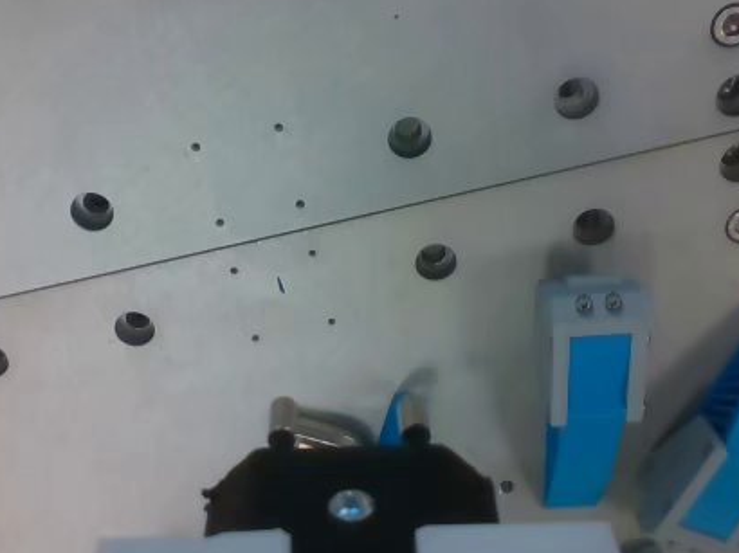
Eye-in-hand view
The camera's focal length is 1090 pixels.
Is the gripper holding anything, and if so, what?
A small shiny metal piece, it seems

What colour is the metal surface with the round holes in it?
Silvery grey

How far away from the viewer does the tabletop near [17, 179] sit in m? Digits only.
0.459

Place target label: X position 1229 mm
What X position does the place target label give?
1229 mm

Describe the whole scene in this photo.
A flat metal surface with round holes and a thin seam running across it fills most of the view. A black gripper part with a screw in it is at the bottom, next to some small shiny metal pieces. On the right are two grey and blue parts, one of them cut off by the edge of the photo.

